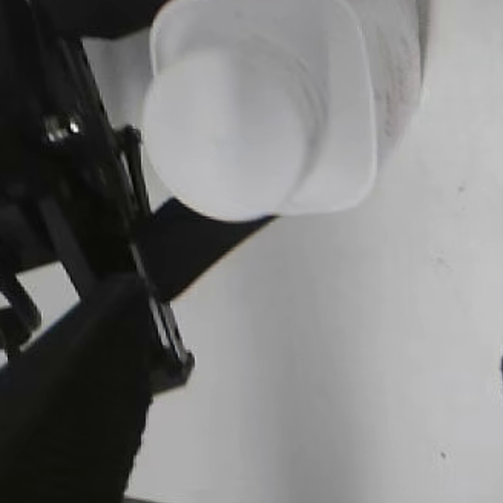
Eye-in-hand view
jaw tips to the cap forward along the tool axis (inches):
2
